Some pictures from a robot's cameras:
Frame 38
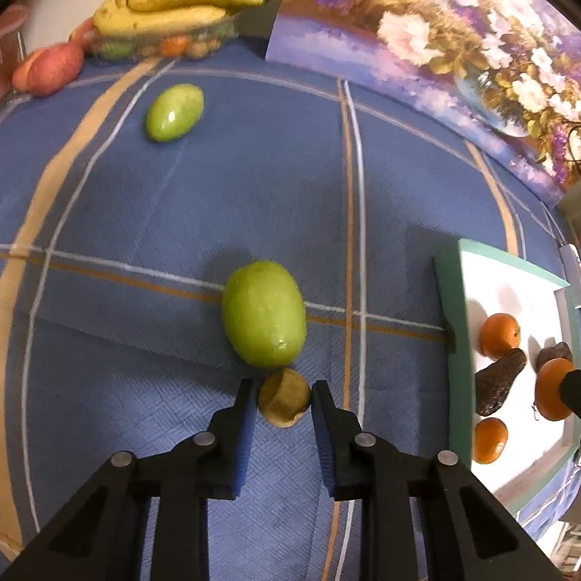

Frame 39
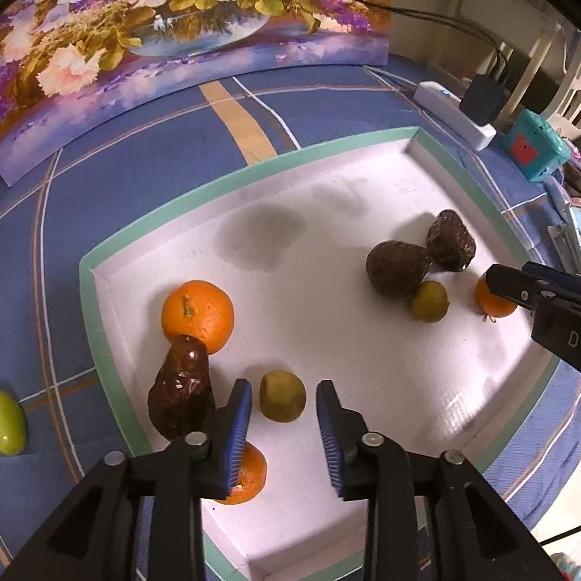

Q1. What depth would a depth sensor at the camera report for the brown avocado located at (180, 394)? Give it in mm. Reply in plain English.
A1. I'd estimate 109 mm.

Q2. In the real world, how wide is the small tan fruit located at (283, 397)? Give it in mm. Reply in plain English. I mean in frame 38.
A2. 26 mm

